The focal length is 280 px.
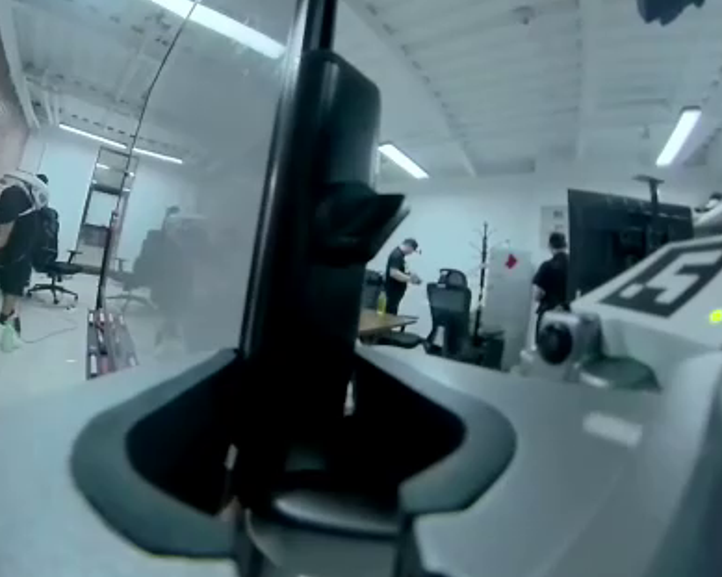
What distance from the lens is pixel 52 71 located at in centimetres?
115.2

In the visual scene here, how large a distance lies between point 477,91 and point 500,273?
180.0 centimetres

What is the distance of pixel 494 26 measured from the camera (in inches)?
51.89

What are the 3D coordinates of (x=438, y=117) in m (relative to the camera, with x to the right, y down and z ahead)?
(0.777, -1.462, 2.261)

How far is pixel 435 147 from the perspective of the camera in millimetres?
3063

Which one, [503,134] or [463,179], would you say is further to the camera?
[463,179]

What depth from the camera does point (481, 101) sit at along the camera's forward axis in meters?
2.177

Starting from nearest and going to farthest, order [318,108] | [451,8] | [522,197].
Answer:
[318,108] < [451,8] < [522,197]

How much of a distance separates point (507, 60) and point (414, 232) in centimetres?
241.6

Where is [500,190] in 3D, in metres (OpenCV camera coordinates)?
(1.785, -1.125, 3.374)

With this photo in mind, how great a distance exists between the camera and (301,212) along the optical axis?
7.9 centimetres

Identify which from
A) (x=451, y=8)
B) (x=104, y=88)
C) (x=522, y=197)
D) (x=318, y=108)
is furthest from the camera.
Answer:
(x=522, y=197)

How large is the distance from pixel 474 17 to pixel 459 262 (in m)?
2.646

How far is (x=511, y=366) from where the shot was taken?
9.732 feet

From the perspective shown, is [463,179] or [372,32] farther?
[463,179]

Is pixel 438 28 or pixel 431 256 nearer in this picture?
pixel 438 28

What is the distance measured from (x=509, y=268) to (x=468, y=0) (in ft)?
8.092

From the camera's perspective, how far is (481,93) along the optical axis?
6.798 ft

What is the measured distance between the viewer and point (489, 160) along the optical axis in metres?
3.388

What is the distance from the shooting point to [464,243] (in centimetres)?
353.0

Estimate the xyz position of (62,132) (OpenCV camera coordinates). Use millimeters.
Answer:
(-4046, -1970, 2008)

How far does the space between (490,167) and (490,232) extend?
847 millimetres

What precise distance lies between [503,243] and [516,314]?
0.821 metres
